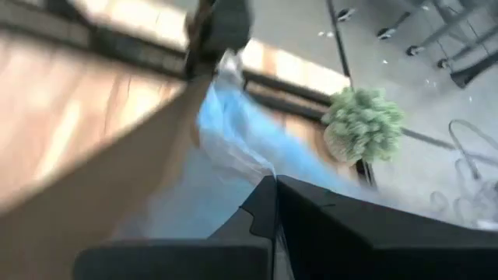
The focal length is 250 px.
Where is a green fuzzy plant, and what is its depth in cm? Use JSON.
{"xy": [363, 117], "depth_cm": 43.1}
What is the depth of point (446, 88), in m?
2.838
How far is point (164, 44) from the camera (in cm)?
46.2
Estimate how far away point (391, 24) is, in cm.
300.3
